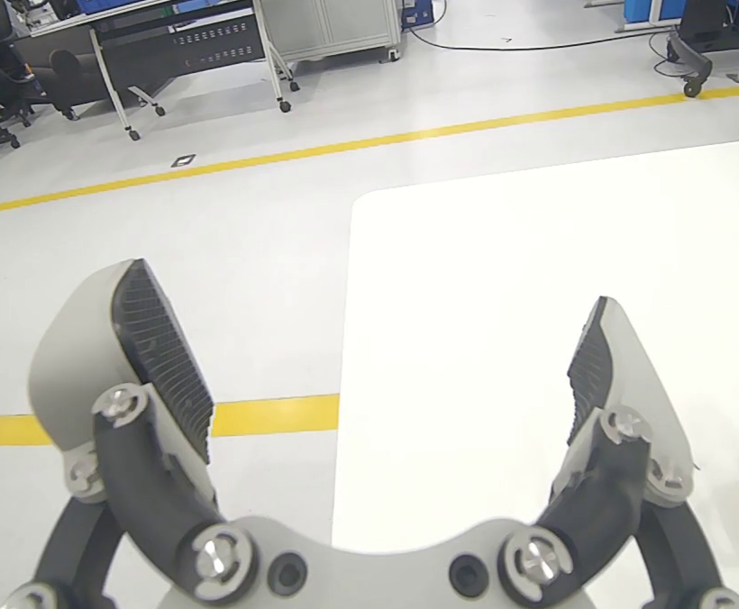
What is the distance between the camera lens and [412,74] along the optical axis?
2567 mm

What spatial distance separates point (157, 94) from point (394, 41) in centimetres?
187.3

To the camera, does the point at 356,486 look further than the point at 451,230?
No

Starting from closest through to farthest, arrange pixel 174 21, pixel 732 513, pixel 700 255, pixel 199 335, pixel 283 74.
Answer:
pixel 732 513
pixel 700 255
pixel 199 335
pixel 174 21
pixel 283 74

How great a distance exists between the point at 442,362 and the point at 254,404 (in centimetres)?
95.2

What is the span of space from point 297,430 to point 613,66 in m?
2.468

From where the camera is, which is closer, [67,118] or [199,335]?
[199,335]

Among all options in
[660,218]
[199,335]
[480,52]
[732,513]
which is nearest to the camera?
[732,513]

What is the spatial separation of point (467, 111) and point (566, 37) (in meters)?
1.155

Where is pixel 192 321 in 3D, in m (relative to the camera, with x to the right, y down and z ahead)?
(-0.593, 0.055, 1.459)

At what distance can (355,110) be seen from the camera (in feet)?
7.730

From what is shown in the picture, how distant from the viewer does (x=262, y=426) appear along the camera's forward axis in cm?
113.5

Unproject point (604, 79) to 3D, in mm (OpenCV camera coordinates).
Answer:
(1229, -1174, 2107)

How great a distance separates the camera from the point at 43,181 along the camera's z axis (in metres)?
2.540

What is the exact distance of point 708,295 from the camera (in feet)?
1.060

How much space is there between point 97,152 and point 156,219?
46.62 inches

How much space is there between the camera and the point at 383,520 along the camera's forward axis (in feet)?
0.889

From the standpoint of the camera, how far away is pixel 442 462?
28.6cm

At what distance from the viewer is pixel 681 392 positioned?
0.922ft

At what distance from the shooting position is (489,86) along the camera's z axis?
2.275 metres

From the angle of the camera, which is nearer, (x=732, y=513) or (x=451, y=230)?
(x=732, y=513)

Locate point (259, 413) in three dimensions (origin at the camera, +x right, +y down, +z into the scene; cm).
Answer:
(-29.1, 28.6, 116.2)

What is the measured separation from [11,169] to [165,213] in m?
1.736
